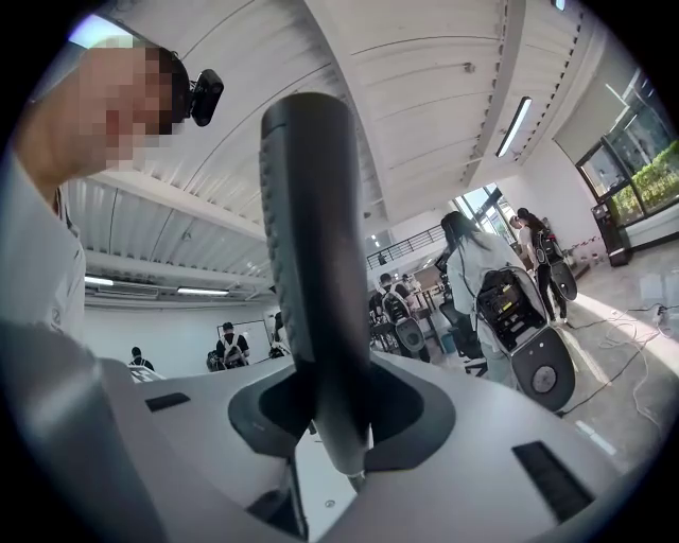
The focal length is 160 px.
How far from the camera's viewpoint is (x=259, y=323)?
343.4 cm

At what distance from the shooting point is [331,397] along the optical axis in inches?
2.45

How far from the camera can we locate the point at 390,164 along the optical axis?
1.996 m

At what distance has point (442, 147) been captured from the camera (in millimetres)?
1835

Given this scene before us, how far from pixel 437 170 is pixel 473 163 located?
0.809m

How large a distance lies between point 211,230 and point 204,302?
2.664 m

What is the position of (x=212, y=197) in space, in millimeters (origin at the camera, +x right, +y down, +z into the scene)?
(-1532, -895, 1479)

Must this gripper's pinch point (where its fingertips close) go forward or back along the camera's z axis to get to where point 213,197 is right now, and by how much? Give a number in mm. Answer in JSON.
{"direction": "forward", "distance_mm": 1383}

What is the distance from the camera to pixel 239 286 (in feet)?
11.365

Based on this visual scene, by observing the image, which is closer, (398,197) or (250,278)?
(398,197)

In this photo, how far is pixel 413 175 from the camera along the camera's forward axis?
2.333 metres

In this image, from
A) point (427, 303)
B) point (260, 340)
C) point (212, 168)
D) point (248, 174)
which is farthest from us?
point (427, 303)

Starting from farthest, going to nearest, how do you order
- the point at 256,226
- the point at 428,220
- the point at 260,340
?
the point at 428,220 → the point at 260,340 → the point at 256,226

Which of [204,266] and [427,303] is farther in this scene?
[427,303]

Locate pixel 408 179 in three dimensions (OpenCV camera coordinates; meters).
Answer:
(1.145, -1.621, 2.419)

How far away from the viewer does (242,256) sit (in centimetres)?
287.5

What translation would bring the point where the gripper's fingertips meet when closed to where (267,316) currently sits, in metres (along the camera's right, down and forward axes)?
(-2.613, 1.459, 5.110)

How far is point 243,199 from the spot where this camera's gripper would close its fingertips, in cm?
227.3

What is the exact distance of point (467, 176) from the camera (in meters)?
2.518

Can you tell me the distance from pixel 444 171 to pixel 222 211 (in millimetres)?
3644

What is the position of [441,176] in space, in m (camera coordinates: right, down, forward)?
(1.917, -1.877, 2.526)

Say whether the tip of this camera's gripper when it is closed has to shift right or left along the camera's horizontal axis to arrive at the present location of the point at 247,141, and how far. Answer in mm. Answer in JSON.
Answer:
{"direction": "left", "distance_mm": 871}

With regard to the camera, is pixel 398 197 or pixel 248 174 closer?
pixel 248 174

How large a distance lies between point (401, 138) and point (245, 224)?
235.9 centimetres

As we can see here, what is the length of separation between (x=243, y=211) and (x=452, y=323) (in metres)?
3.108

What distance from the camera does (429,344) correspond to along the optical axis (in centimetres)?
291.9

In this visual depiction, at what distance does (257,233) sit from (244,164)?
3.430ft
